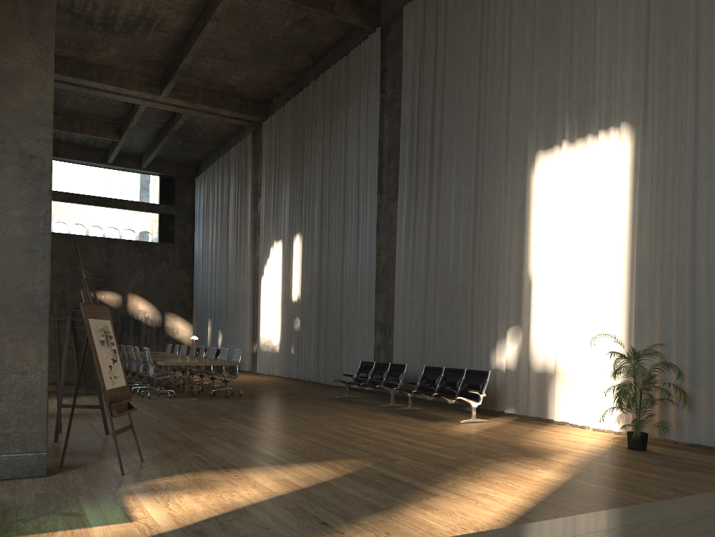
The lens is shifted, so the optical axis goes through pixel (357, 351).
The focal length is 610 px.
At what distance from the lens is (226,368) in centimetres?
2479

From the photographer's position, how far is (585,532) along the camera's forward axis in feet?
10.0

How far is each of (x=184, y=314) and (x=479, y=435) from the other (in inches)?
916

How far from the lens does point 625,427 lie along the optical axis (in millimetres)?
7848

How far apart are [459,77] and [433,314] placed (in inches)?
182

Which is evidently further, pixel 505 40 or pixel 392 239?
pixel 392 239

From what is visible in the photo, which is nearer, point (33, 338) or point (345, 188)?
point (33, 338)

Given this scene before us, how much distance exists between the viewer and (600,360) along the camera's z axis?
8.97 meters

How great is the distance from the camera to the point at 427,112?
12827mm

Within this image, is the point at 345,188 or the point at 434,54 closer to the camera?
the point at 434,54

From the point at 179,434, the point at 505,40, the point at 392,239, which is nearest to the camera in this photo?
the point at 179,434

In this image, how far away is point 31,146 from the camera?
5234mm

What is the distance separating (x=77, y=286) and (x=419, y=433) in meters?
23.1

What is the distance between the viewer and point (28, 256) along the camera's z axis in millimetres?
5249

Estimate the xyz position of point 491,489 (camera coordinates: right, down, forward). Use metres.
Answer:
(1.16, 1.20, 5.32)

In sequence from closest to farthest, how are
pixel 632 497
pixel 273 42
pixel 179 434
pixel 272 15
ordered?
pixel 632 497 < pixel 179 434 < pixel 272 15 < pixel 273 42

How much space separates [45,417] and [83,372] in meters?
2.28

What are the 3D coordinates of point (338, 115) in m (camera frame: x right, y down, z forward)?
(-0.51, -6.27, 16.30)

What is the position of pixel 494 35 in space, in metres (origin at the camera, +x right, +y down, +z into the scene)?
(2.46, -5.69, 11.05)

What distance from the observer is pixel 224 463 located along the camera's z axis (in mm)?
6154

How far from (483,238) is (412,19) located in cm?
563

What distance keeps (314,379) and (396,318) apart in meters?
4.28

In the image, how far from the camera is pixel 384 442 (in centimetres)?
764
